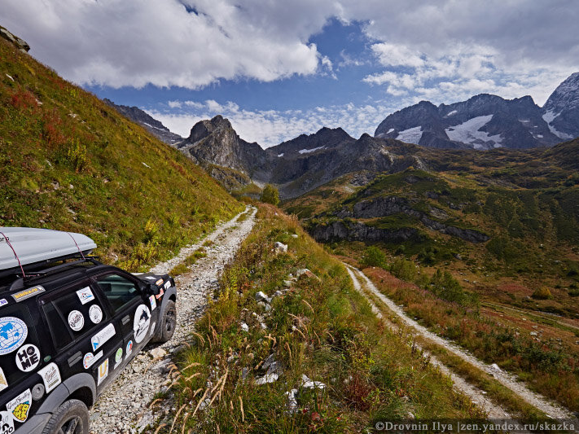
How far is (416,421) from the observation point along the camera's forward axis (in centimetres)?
417

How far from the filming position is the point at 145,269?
10021 mm

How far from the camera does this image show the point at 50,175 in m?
10.6

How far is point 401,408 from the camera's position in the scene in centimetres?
407

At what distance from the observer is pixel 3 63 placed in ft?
46.7

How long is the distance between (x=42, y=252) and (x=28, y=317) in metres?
1.05

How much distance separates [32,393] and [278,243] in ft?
35.7

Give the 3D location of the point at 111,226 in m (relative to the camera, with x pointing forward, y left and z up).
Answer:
(10.89, 8.13, -0.46)

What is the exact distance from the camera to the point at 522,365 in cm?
1069

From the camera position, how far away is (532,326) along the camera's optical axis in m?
26.7

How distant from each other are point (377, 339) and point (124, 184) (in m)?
15.3

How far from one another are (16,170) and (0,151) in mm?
1083

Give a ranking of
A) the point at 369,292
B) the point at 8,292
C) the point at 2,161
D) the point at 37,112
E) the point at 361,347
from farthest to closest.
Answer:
the point at 369,292
the point at 37,112
the point at 2,161
the point at 361,347
the point at 8,292

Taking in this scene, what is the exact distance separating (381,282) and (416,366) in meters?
23.9

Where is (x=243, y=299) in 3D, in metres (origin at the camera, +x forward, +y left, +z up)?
(7.57, 1.47, -2.62)

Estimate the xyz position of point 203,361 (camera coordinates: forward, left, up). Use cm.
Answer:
(472, 171, -285)

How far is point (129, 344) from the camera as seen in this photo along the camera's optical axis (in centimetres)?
474

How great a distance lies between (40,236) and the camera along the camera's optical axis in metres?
3.79

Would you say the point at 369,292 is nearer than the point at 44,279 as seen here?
No

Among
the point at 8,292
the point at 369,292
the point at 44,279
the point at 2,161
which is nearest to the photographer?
the point at 8,292

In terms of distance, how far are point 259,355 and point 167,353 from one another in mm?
2470

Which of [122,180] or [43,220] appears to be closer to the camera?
[43,220]

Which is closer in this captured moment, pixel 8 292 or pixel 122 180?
pixel 8 292
